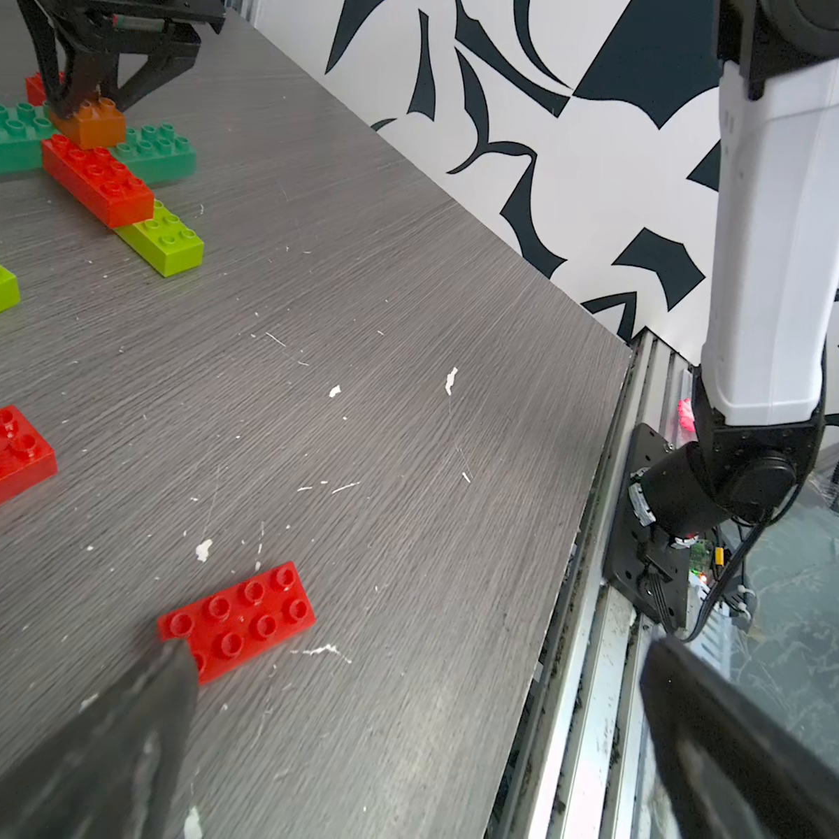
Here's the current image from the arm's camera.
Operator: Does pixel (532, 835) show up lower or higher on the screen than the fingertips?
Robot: In the image, pixel (532, 835) appears lower than the fingertips.
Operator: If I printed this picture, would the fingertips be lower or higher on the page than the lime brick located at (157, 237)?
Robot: The fingertips are lower in the picture.
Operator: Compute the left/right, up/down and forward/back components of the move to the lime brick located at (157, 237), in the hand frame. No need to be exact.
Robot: To touch the lime brick located at (157, 237), the robot must shift its gripper 7 inches left, 1 inch up and 11 inches forward.
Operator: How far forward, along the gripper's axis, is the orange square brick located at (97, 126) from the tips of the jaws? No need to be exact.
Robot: Looking down the gripper's axis, the fingertips are behind the orange square brick located at (97, 126) by 11 inches.
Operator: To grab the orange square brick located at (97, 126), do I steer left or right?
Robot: With the gripper as reference, the orange square brick located at (97, 126) sits to the left.
